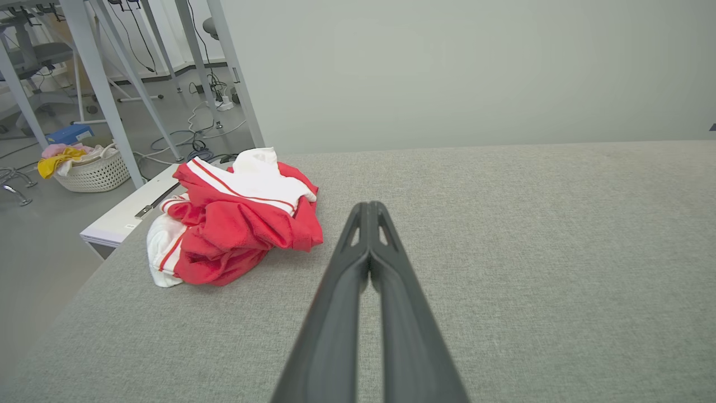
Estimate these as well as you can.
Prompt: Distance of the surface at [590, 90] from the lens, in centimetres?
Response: 59 centimetres.

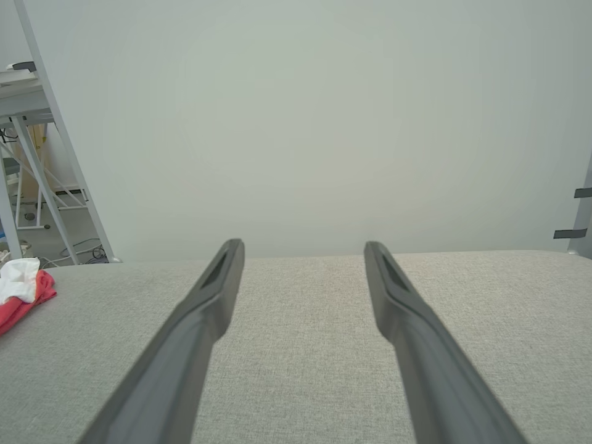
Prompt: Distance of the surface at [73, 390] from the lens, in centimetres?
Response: 29 centimetres.

